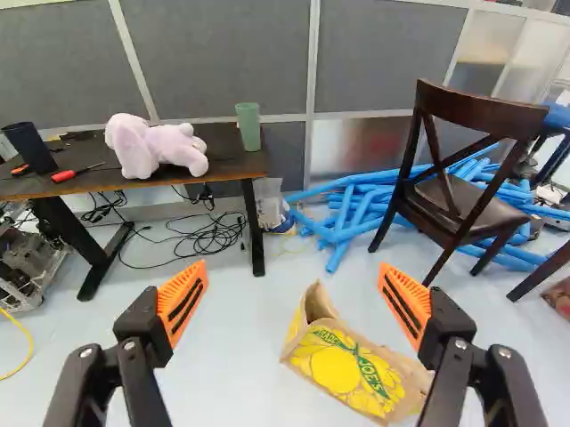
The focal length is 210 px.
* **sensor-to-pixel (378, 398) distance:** 0.69m
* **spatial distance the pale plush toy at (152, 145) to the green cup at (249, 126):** 0.34m
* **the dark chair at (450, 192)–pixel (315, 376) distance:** 0.84m
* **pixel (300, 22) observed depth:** 0.98m
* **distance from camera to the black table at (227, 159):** 0.83m
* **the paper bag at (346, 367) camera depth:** 0.73m
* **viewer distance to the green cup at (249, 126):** 0.82m
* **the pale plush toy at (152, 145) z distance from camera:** 0.67m
